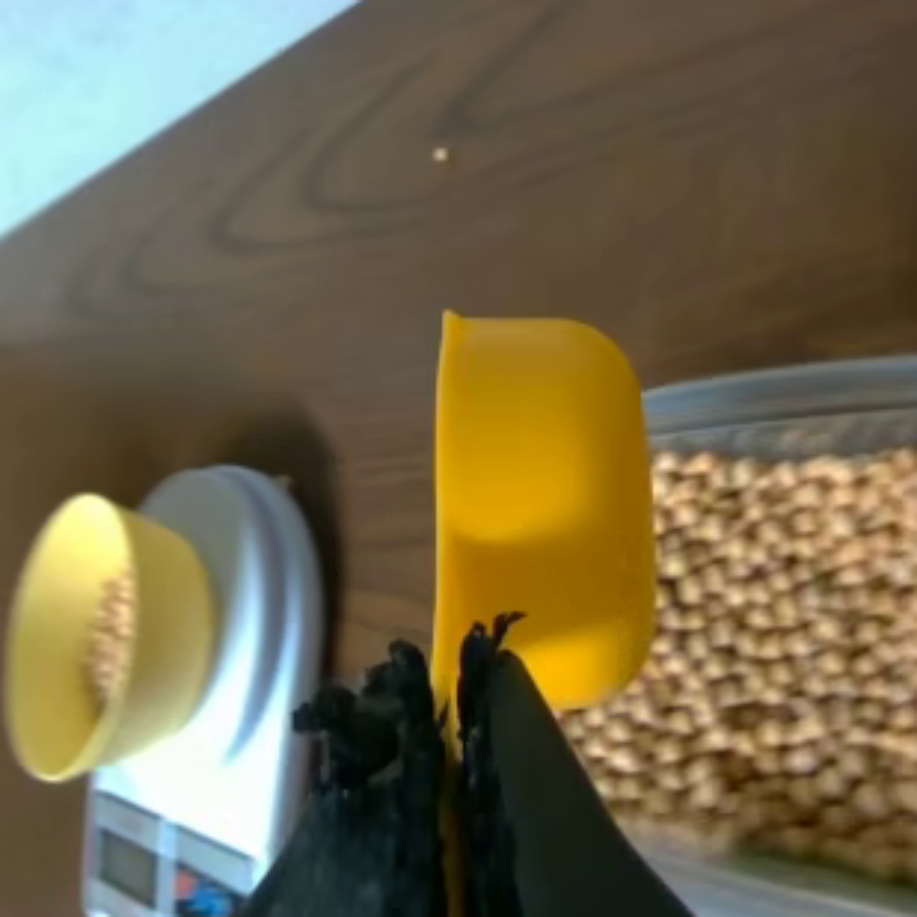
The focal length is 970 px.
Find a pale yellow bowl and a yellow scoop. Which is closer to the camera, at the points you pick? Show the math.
Pale yellow bowl: pixel (60, 586), depth ≈ 46.0 cm
Yellow scoop: pixel (541, 476), depth ≈ 13.0 cm
Depths: 13.0 < 46.0
Answer: yellow scoop
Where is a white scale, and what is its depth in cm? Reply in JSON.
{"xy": [194, 808], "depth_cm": 41.9}
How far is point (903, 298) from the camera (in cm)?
27.2
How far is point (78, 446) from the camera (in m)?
0.647
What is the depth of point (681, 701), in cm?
23.6
